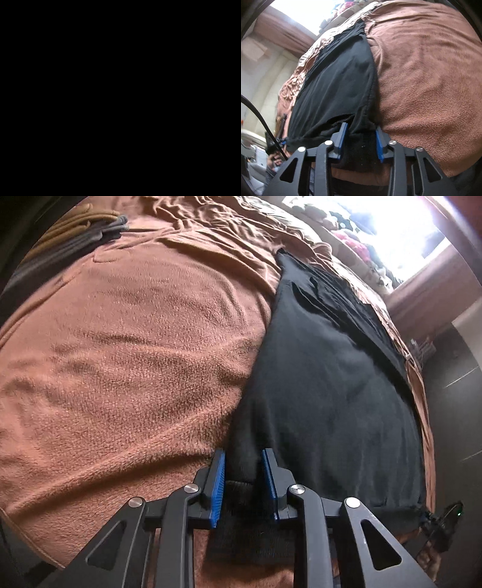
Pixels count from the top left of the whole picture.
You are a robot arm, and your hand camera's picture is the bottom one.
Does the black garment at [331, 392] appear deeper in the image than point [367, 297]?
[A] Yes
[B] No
[B] No
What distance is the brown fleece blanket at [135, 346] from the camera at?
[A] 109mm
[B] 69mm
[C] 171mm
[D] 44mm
[A] 109mm
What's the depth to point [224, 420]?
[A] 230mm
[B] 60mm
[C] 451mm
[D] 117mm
[D] 117mm
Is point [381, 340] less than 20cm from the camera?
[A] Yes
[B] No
[B] No
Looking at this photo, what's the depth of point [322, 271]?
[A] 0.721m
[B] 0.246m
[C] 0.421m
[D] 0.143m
[C] 0.421m
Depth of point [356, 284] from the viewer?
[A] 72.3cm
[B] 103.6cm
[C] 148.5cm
[A] 72.3cm
